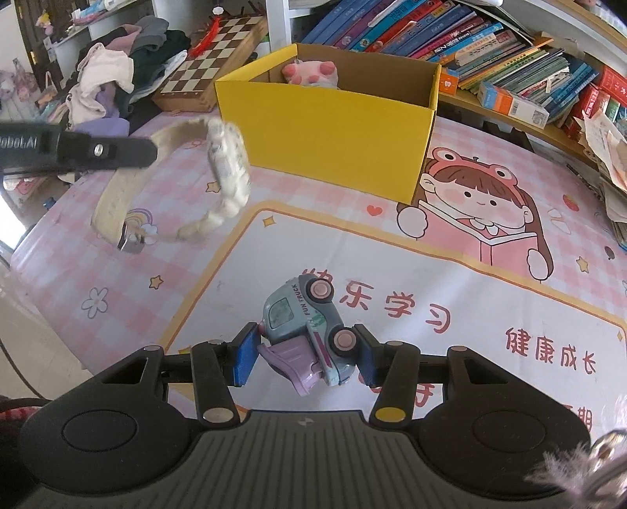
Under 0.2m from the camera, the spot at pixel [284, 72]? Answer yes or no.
no
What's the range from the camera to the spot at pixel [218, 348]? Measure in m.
0.099m
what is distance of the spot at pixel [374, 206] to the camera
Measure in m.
0.309m
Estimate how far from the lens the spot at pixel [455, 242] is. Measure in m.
0.276m
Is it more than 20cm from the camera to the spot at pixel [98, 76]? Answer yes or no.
yes
